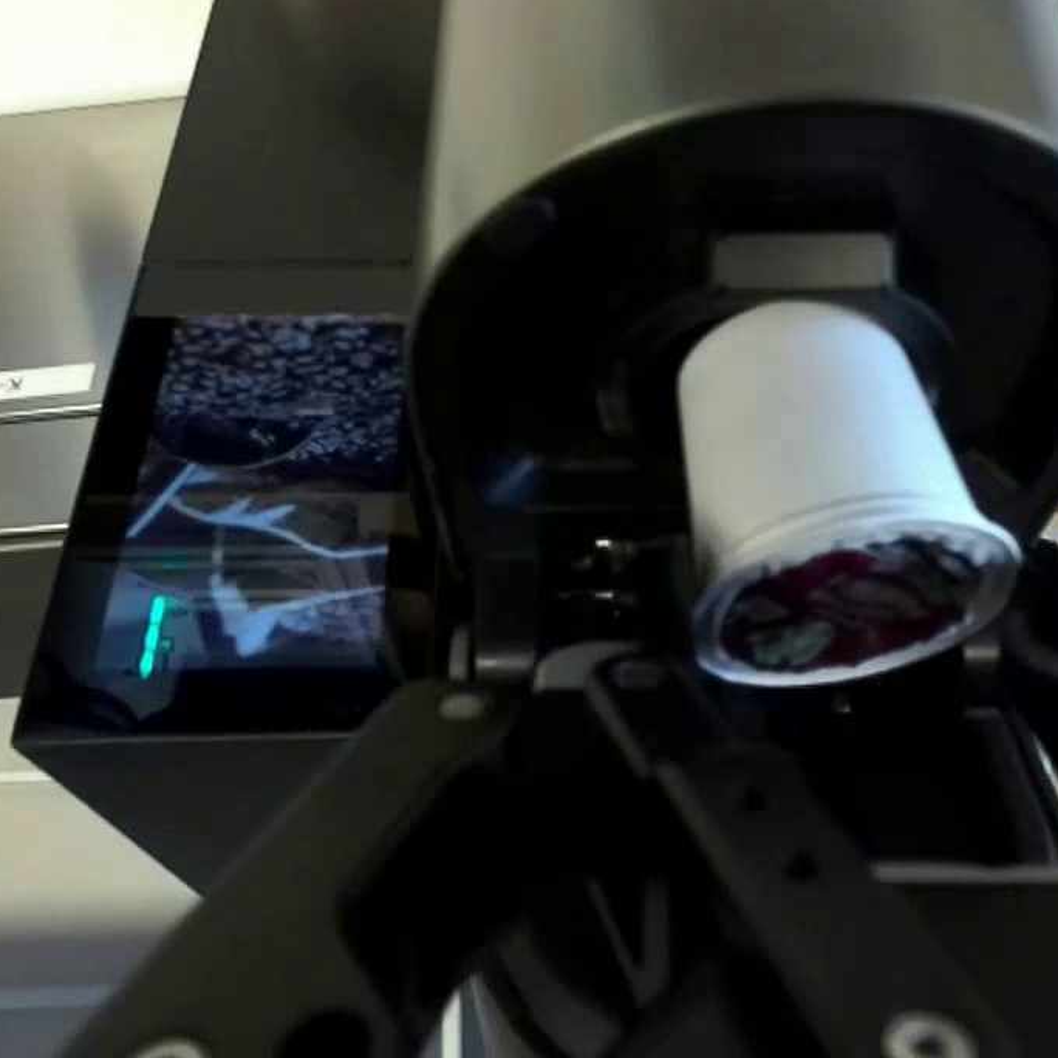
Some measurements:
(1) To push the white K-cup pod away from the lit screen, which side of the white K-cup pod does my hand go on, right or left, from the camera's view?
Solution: left
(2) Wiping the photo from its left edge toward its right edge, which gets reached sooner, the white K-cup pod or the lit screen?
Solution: the lit screen
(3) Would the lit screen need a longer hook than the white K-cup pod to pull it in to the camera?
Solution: yes
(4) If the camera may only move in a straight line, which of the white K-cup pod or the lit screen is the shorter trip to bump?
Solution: the white K-cup pod
